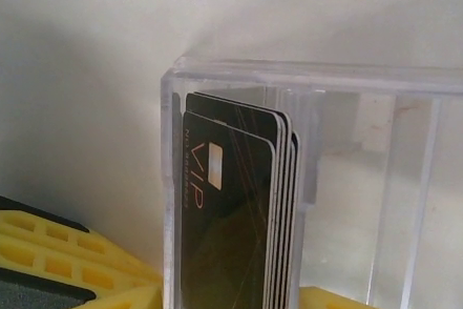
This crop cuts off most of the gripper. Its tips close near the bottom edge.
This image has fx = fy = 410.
### Gripper needs to face the card at 229,164. What's the shift across and up/down? Use cm.
Correction is 0.0 cm to the right and 3.1 cm up.

### find the forward offset of the card at 229,164 from the fingertips along the gripper's pointing direction
Use cm.
1.1 cm forward.

